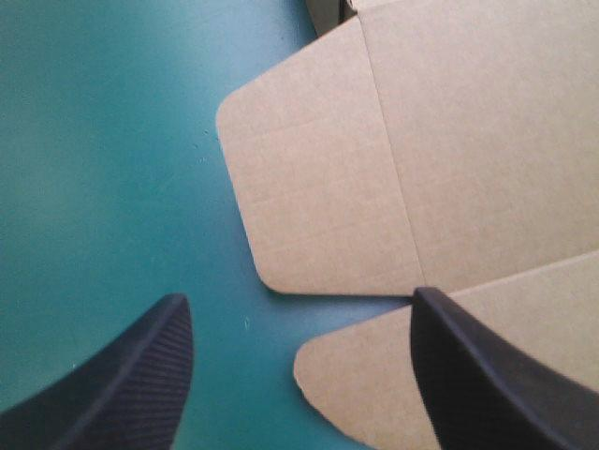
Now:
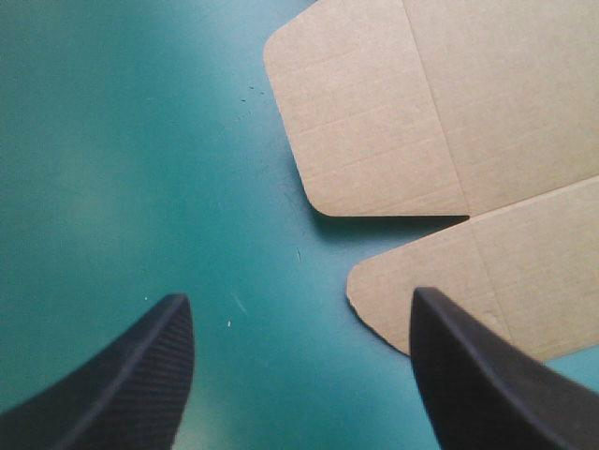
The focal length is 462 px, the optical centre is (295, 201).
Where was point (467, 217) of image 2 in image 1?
hidden
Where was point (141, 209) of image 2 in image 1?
[76, 262]
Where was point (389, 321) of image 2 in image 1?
[337, 403]
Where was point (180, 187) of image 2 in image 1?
[121, 239]
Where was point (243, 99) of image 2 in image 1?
[197, 141]
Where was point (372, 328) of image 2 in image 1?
[318, 414]
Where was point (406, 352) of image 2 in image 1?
[352, 442]
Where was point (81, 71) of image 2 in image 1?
[15, 92]
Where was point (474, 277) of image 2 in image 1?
hidden
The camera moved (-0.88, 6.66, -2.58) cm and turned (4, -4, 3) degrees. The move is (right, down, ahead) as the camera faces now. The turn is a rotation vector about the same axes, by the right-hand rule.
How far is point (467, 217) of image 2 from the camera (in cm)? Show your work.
Same point in image 1: hidden, so can't triangulate
Estimated depth ≈ 31.8 cm
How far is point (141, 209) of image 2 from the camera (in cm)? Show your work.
Same point in image 1: (76, 262)
Lens distortion: small
With the camera's turn undone = (76, 262) rotated by (-4, 4, -3) degrees = (116, 303)
Parallax in y = 303 - 209 = 94 px
Pixels from centre = 303 - 201 = 102 px
Depth = (focal length × move down - pixels from centre × move ahead) / parallax = (462 × 6.66 - 102 × (-2.58)) / 94 = (3076.92 - (-263.16)) / 94 = 3340.08 / 94 = 35.5 cm
